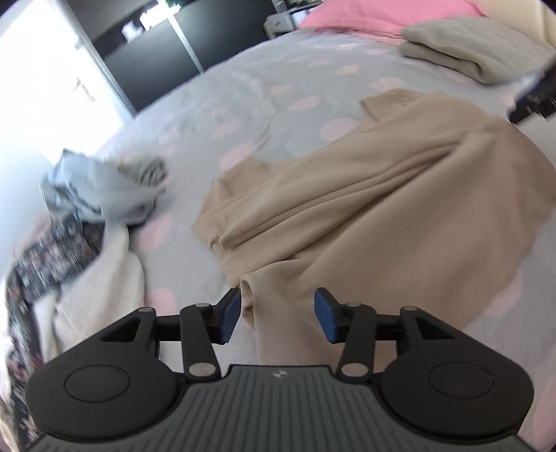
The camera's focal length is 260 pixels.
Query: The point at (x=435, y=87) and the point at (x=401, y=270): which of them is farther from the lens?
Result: The point at (x=435, y=87) is further.
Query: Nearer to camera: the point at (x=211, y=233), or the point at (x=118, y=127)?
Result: The point at (x=211, y=233), I think.
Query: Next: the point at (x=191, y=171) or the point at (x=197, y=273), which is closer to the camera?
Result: Should be the point at (x=197, y=273).
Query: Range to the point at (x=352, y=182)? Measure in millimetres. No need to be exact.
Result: The point at (x=352, y=182) sits about 256 millimetres away.
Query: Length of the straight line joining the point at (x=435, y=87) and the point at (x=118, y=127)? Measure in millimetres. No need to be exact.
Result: Approximately 2521 millimetres.
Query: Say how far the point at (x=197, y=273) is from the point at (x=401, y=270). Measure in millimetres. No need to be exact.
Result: Just about 217 millimetres.
